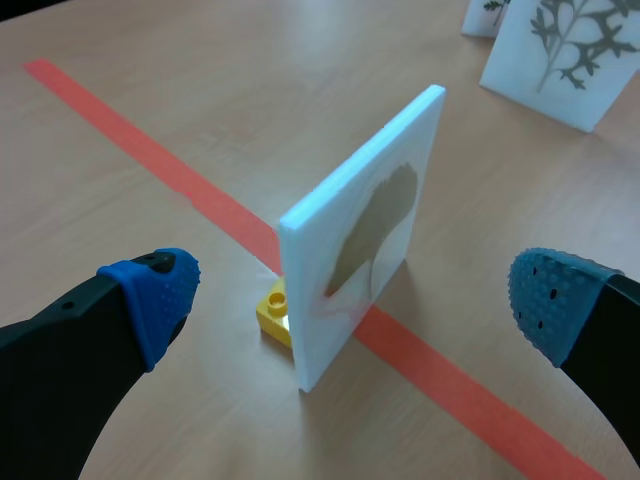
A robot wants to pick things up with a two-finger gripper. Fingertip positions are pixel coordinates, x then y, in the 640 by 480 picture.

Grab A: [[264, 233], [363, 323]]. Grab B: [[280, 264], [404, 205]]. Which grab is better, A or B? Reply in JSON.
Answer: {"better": "A", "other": "finger_hits_object"}

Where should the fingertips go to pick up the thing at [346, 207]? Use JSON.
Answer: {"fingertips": [[282, 207], [415, 261]]}

